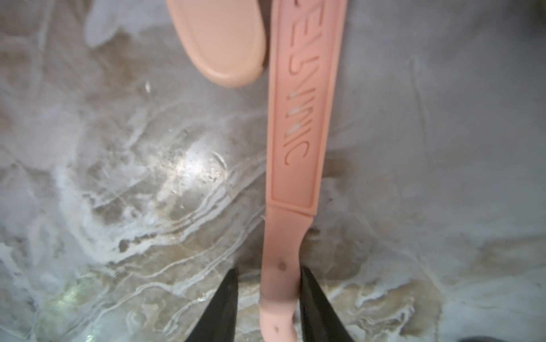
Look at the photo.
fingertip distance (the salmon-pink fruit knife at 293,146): 7 cm
